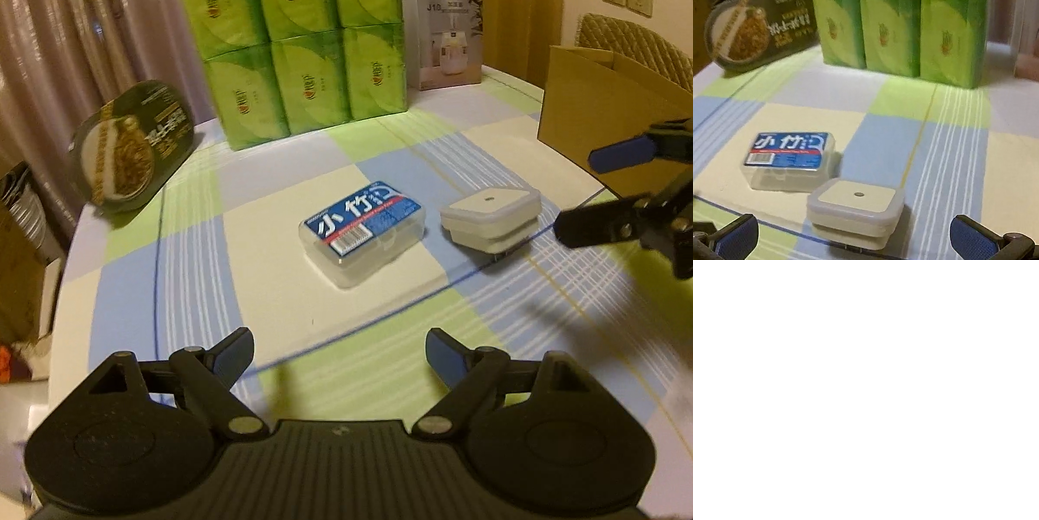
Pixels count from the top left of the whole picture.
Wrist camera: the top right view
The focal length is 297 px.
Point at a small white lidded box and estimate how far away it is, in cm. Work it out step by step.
Location: (855, 211)
Opposite edges: (806, 206), (899, 221)
Size in pixels = √((899 − 806)² + (221 − 206)²) = 94 px
True size ≈ 6.3 cm
Distance from the camera = focal length × true size ÷ size in pixels = 297 × 6.3 ÷ 94 = 19.9 cm
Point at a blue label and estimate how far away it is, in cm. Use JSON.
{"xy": [789, 160], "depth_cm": 25.8}
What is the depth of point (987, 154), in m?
0.282
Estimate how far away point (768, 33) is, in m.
0.469
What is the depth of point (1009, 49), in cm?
45.8
